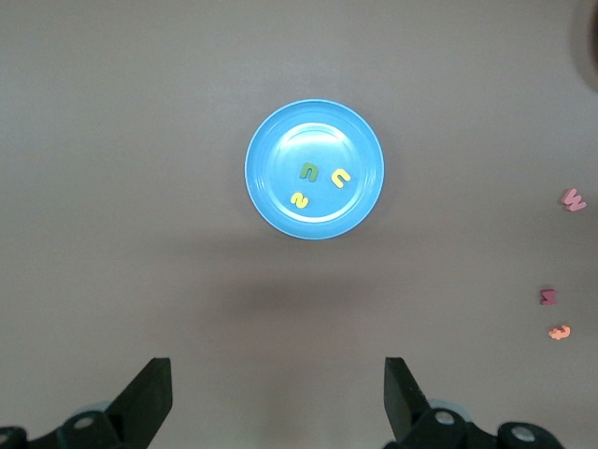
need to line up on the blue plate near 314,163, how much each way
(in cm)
2.8 centimetres to the right, 12.5 centimetres up.
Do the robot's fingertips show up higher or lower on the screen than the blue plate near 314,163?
Lower.
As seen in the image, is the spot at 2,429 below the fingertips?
Yes.
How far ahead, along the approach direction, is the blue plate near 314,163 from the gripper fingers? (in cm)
37.7 centimetres.
